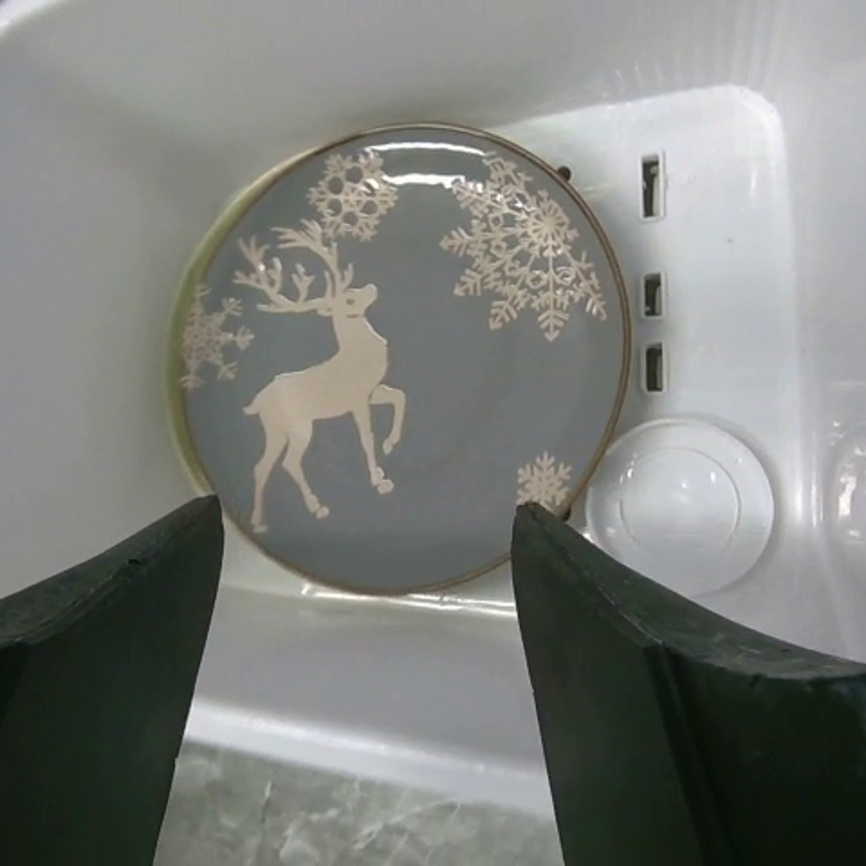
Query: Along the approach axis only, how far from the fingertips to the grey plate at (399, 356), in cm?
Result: About 15.7 cm
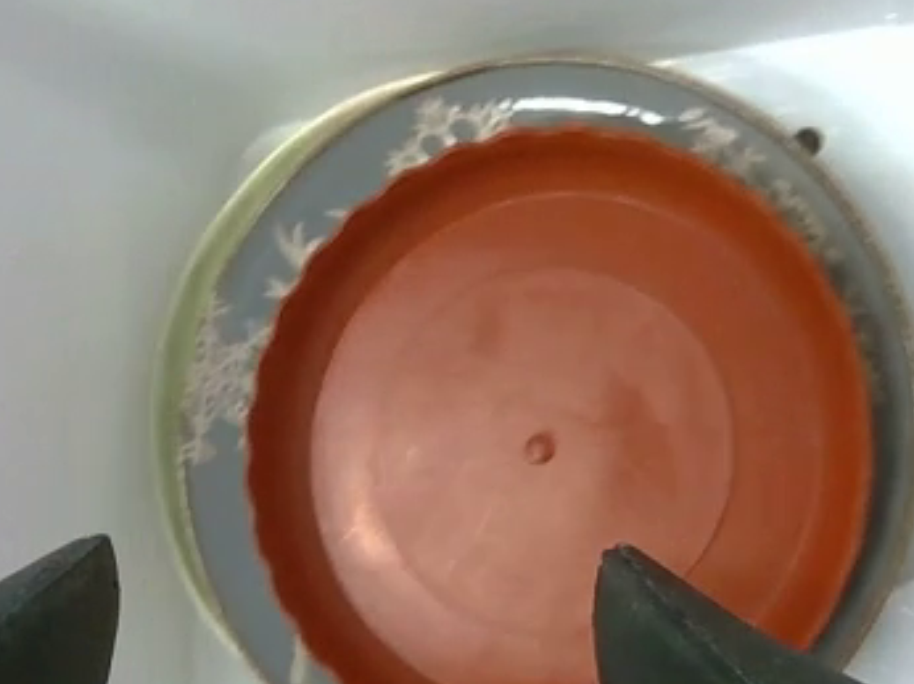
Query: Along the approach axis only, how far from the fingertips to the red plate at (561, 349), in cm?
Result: About 12.8 cm
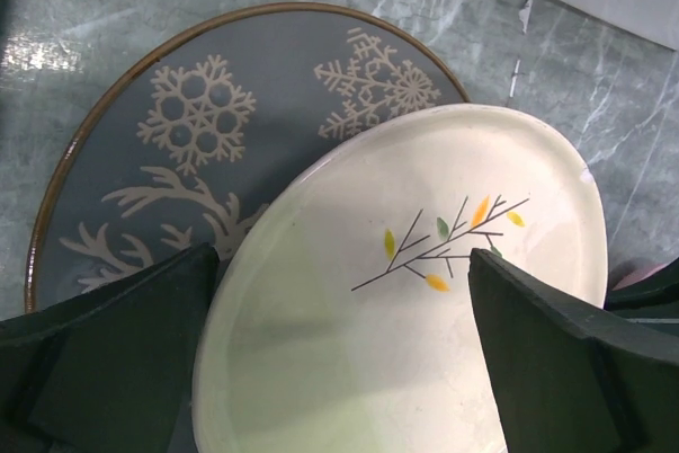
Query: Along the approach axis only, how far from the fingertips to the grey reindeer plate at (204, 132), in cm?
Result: About 4.1 cm
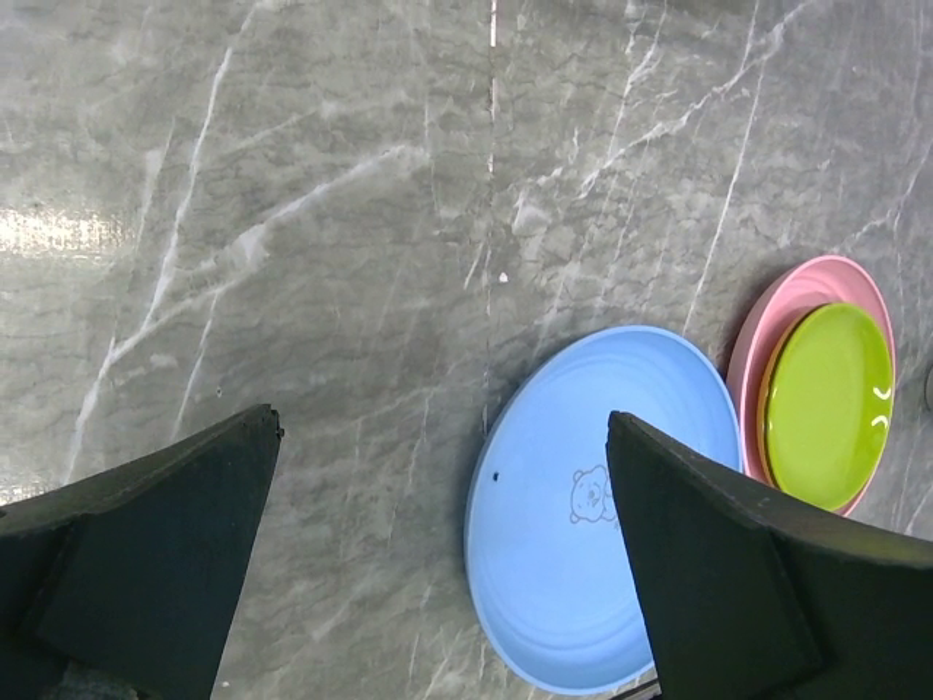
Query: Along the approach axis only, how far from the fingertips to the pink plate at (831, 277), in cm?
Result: About 22.4 cm
